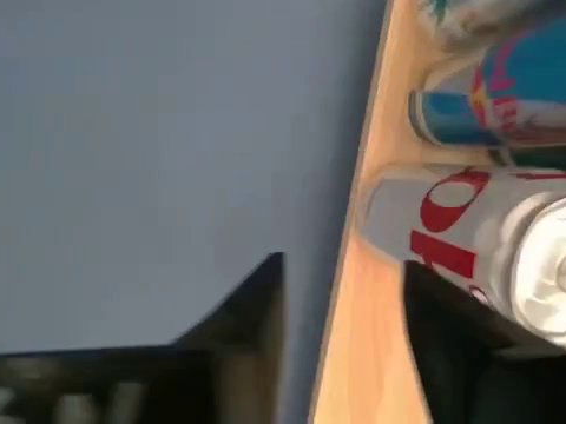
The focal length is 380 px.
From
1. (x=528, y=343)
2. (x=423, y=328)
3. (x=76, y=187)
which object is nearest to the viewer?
(x=528, y=343)

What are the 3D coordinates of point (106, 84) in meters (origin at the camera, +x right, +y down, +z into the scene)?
(-0.113, -0.082, 0.253)

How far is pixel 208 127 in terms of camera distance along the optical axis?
0.268 m

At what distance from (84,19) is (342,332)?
0.261m

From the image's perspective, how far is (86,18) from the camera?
9.78 inches

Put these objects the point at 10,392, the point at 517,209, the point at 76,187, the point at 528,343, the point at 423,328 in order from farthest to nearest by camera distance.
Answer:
the point at 76,187, the point at 517,209, the point at 423,328, the point at 528,343, the point at 10,392

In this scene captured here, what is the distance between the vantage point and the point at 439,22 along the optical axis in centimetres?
22.7

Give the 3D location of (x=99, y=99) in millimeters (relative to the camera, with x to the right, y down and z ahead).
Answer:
(-117, -72, 253)

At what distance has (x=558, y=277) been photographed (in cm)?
14.0

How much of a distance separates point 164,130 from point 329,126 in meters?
0.118

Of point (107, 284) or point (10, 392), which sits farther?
point (107, 284)

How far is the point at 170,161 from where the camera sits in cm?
26.4

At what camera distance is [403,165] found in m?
0.233

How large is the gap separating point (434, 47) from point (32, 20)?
25.0 centimetres

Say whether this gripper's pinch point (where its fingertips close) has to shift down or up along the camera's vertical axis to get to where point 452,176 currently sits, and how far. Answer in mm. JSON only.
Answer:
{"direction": "up", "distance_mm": 36}

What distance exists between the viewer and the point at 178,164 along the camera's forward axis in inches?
10.45

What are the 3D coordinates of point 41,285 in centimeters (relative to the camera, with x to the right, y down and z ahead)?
(-15.2, 4.7, 25.1)

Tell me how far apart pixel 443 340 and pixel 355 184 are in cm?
18.3

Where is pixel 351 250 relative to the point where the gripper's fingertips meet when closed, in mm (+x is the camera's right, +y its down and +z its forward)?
(27, 6, 142)

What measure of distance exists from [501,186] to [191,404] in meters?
0.147

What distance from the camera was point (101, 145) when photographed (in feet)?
0.835

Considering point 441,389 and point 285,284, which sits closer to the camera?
point 441,389

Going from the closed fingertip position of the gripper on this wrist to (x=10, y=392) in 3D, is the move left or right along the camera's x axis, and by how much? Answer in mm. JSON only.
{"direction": "left", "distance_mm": 44}

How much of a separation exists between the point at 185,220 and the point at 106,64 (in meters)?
0.112

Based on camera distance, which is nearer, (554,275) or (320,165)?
(554,275)

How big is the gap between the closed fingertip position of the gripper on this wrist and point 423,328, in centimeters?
2.8

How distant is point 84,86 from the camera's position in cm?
25.0
